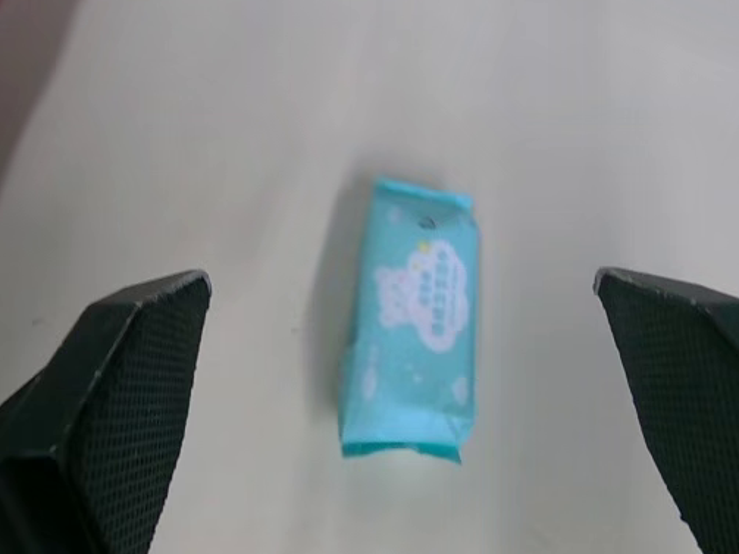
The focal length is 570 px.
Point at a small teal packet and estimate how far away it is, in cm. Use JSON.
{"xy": [407, 391], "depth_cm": 19.8}
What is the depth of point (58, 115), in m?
0.226
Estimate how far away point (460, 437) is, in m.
0.196
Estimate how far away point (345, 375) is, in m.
0.202
